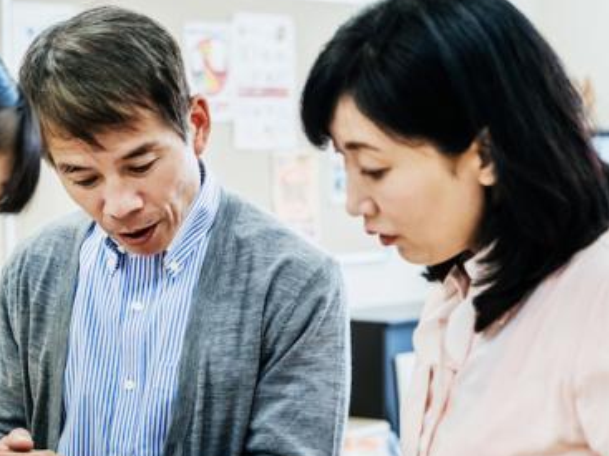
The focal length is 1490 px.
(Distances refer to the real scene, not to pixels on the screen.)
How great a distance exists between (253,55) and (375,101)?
3927 millimetres

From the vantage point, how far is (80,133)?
1.94 m

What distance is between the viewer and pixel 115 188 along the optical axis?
6.48 feet

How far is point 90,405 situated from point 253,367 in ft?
0.84

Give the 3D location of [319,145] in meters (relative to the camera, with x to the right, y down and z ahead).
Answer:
(0.02, -0.10, 1.75)

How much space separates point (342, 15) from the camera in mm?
5891

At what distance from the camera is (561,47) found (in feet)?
23.2

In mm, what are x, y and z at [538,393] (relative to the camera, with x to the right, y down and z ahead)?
(236, 169, 1532)

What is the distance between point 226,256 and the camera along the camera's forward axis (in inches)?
79.3

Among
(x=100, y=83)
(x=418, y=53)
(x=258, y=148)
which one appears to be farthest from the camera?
(x=258, y=148)

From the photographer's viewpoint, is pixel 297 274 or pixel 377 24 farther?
pixel 297 274

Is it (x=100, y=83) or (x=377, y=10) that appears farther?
(x=100, y=83)

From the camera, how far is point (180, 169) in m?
2.01

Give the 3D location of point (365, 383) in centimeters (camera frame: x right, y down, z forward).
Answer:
(22, 58, 551)

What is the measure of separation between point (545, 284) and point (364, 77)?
0.29m

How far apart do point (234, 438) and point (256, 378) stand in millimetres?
84

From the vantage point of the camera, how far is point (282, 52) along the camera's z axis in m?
5.61

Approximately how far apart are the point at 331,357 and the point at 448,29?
1.85 ft

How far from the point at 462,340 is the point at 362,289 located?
14.3 ft

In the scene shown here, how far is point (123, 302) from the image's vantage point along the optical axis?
2.08 m

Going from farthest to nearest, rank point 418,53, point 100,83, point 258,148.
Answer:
point 258,148 > point 100,83 > point 418,53

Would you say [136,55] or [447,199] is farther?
[136,55]

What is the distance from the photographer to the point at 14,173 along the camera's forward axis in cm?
142
